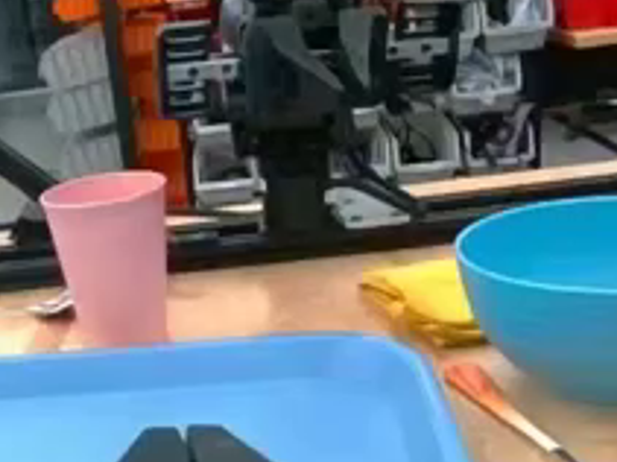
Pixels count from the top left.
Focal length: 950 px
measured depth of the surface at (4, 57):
200.9in
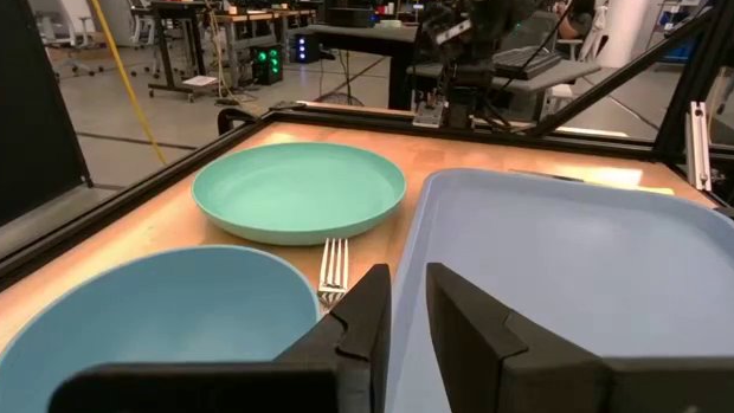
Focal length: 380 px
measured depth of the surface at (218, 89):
178.0in
